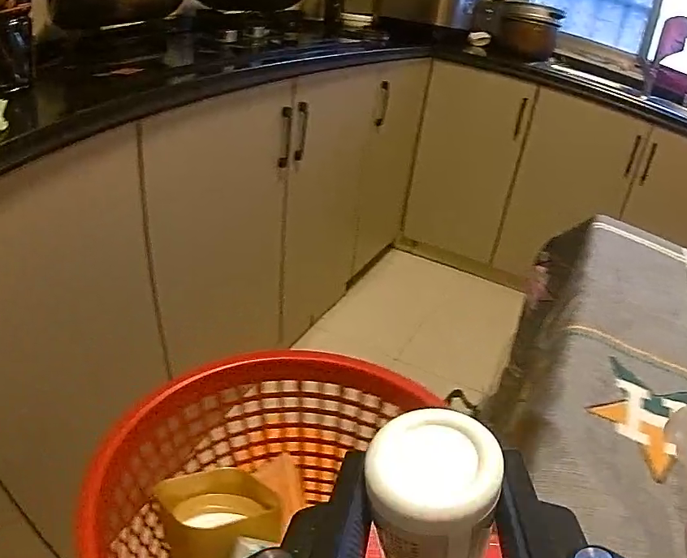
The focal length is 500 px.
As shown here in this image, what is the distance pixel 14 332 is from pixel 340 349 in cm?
96.7

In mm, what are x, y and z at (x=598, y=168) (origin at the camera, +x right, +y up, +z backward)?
(775, 366, -1381)

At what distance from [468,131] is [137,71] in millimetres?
1131

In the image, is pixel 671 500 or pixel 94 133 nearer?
pixel 671 500

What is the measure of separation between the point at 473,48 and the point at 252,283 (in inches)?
49.15

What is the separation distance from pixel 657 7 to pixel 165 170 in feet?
6.372

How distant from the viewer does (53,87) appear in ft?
2.135

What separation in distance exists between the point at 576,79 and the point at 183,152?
3.946ft

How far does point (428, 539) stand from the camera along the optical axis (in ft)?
0.300

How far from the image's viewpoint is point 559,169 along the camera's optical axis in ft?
4.777

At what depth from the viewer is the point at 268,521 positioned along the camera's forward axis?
0.778ft

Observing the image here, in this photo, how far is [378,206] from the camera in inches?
62.37

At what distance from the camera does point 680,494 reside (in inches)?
8.68

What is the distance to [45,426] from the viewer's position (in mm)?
632

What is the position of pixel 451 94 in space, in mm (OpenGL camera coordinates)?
(329, 611, -1530)

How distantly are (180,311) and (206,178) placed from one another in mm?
239

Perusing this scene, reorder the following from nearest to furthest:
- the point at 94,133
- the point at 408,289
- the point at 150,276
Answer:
the point at 94,133
the point at 150,276
the point at 408,289

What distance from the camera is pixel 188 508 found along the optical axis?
0.861ft

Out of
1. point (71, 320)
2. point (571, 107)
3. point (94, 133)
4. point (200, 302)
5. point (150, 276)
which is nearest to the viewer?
point (94, 133)

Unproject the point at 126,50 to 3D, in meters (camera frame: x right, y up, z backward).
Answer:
(-0.428, 0.437, -0.818)

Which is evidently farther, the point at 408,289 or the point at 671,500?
the point at 408,289

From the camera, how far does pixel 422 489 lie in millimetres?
92

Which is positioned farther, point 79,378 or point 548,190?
point 548,190
